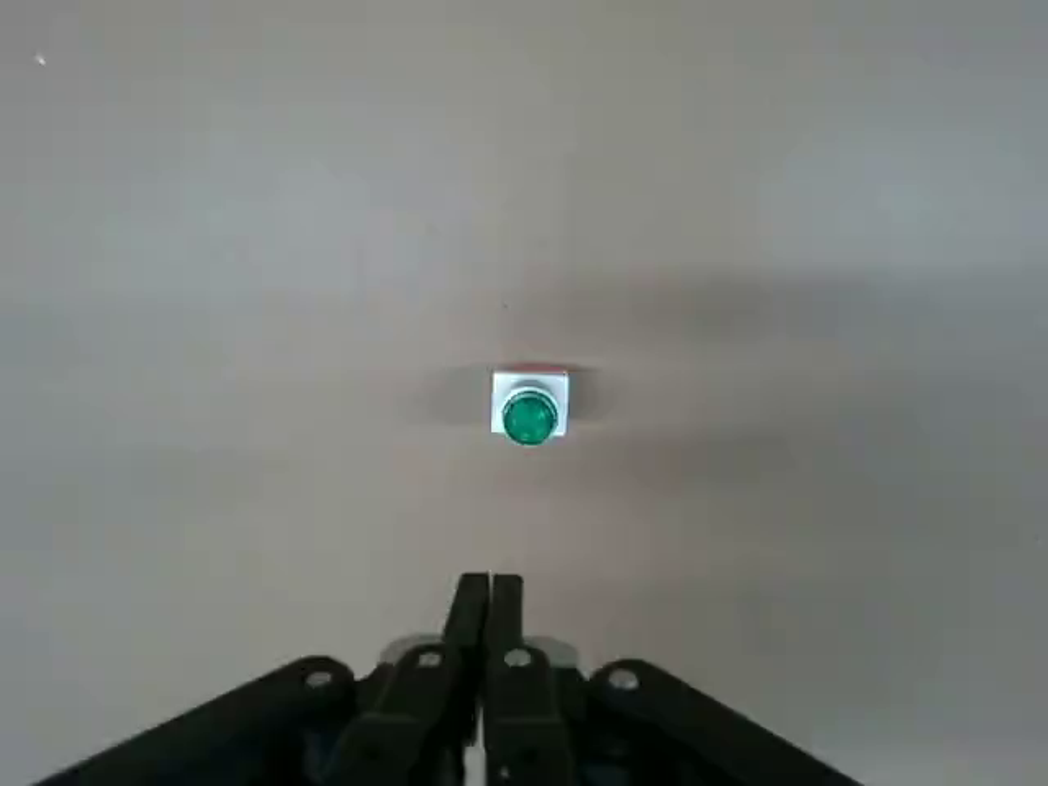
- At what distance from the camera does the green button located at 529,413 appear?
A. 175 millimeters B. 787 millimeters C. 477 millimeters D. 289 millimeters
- D
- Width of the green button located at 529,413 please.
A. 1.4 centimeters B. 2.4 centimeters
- B
